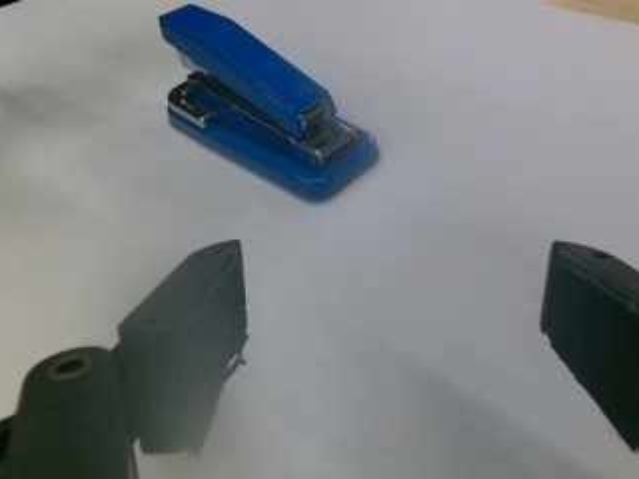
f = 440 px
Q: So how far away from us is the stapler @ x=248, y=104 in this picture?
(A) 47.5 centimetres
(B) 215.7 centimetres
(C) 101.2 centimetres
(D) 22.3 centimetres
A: (D) 22.3 centimetres
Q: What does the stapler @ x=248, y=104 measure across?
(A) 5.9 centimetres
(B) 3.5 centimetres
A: (A) 5.9 centimetres
